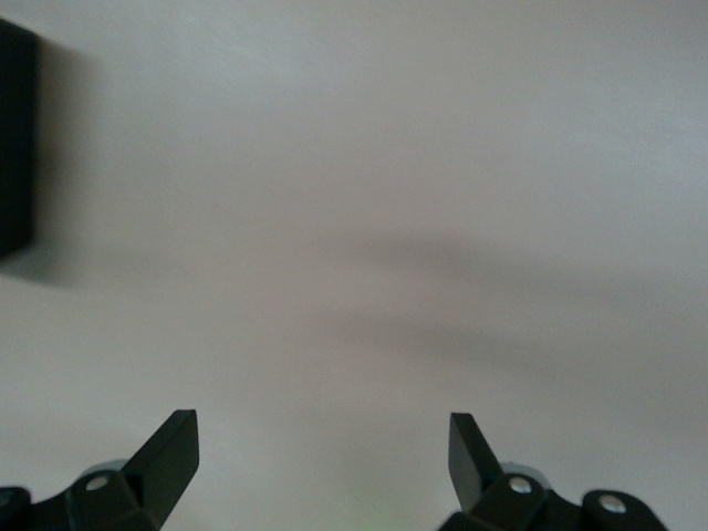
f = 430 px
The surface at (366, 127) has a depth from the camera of 421 mm.
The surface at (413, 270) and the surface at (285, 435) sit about 261 mm from each other.
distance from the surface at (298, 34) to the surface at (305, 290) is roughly 254 mm
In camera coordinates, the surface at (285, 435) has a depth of 528 mm.
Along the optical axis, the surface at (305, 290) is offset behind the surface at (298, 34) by 74 mm.
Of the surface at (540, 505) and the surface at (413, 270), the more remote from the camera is the surface at (413, 270).
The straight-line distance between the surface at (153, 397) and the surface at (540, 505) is 518 mm.
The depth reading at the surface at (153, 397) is 515 mm.
